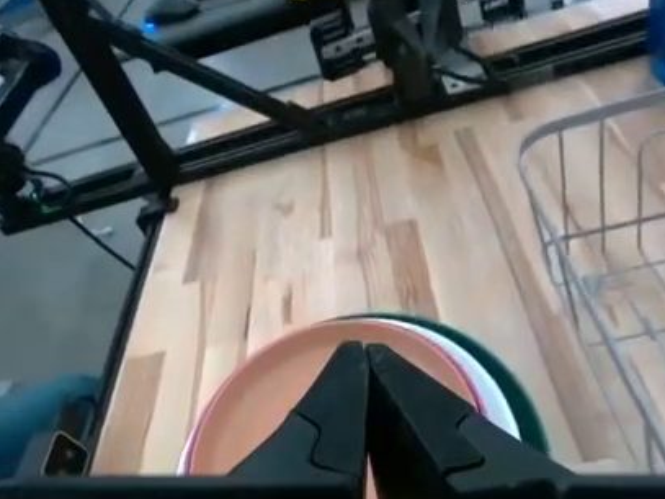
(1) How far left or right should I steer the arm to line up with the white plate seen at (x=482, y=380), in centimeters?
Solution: Best guess: 9.7 centimeters right.
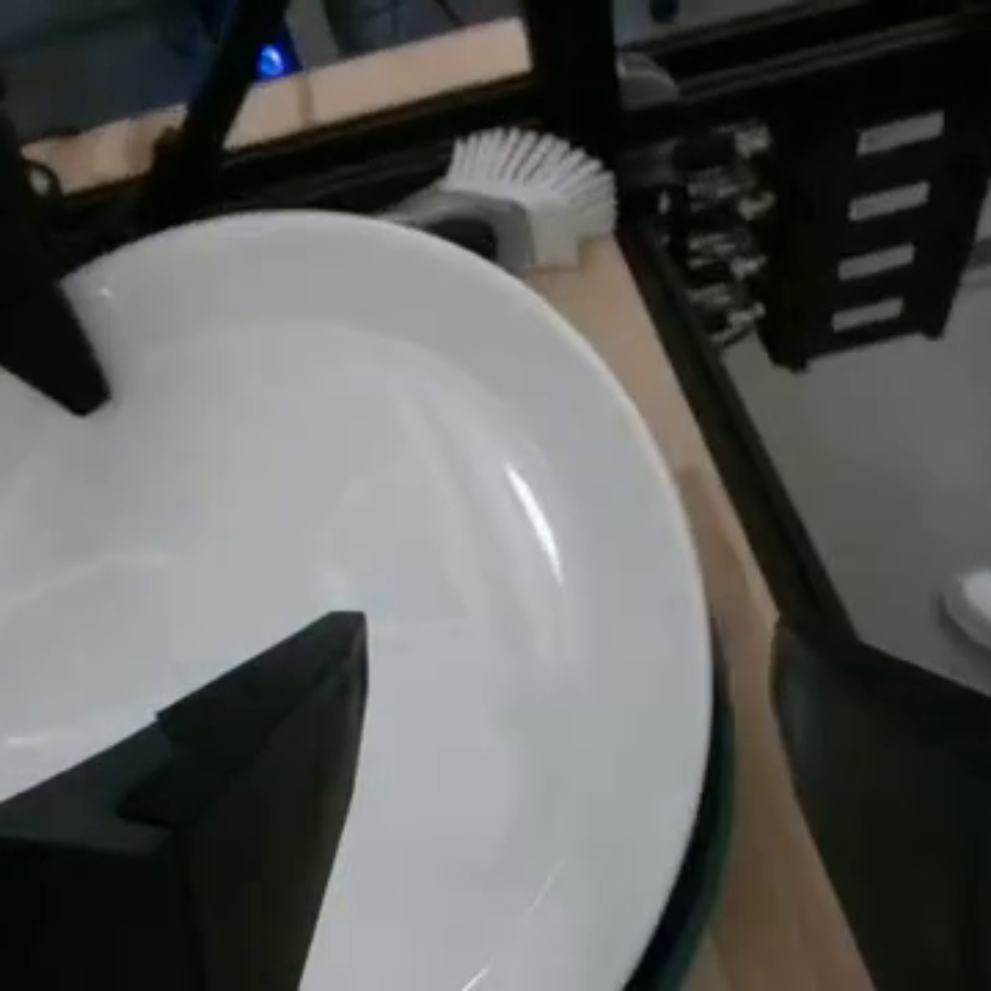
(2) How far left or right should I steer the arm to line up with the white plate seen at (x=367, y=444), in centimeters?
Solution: Best guess: 4.5 centimeters left.
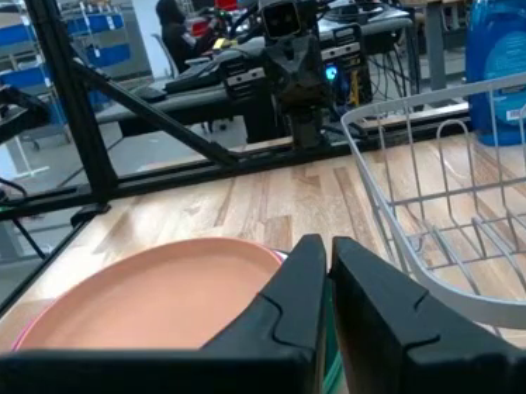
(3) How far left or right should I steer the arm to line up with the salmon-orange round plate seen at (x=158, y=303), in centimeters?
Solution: Best guess: 11.8 centimeters left.
